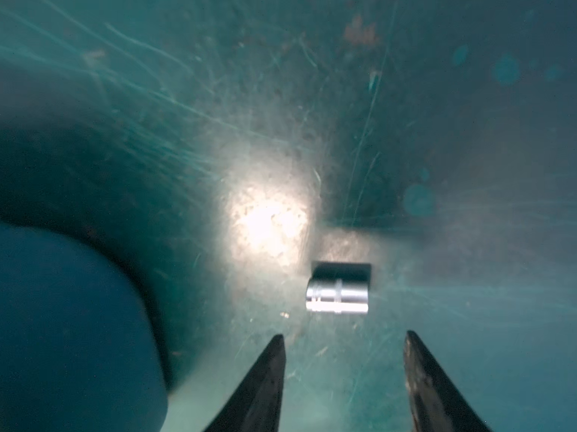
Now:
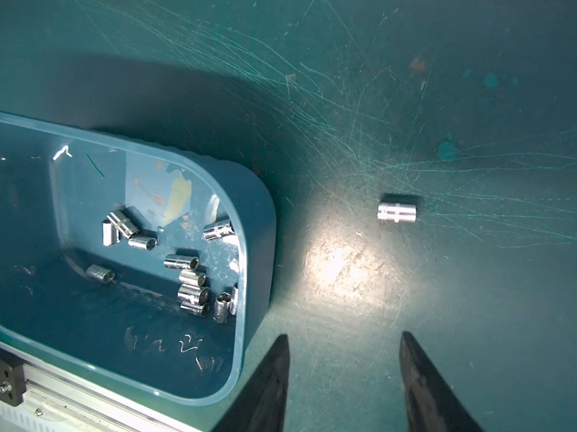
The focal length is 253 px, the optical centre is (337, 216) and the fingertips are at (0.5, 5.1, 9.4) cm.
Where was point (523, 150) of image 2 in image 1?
[548, 197]
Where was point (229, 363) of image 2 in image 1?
out of view
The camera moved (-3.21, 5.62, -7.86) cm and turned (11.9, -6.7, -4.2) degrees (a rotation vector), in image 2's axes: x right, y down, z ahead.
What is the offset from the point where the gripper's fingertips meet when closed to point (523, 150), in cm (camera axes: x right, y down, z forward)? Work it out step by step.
Same point in image 1: (548, 197)
Lens distortion: small
With the camera's turn undone = (548, 197) rotated by (-11.9, 6.7, 4.2) degrees = (606, 270)
Parallax in y = 270 - 150 = 120 px
Pixels from centre = 270 - 216 = 54 px
Depth = (focal length * move down - pixels from centre * move ahead) / parallax = (253 * 5.62 - 54 * (-7.86)) / 120 = (1421.86 - (-424.44)) / 120 = 1846.3 / 120 = 15.4 cm
Right of the camera ≈ 11.4 cm
Down from the camera ≈ -3.7 cm
Offset = (right, down, depth) - fingertips = (11.4, -3.7, 15.4) - (0.5, 5.1, 9.4) = (10.9, -8.8, 6.0) cm
Would closing now pinch that exact spot? no
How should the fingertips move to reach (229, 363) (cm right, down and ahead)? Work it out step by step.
Same point in image 1: out of view, so can't triangulate
Estimated depth ≈ 18.5 cm
Right of the camera ≈ -8.0 cm
Down from the camera ≈ 10.1 cm
Offset = (right, down, depth) - fingertips = (-8.0, 10.1, 18.5) - (0.5, 5.1, 9.4) = (-8.5, 5.0, 9.1) cm
Would closing now pinch that exact spot? no
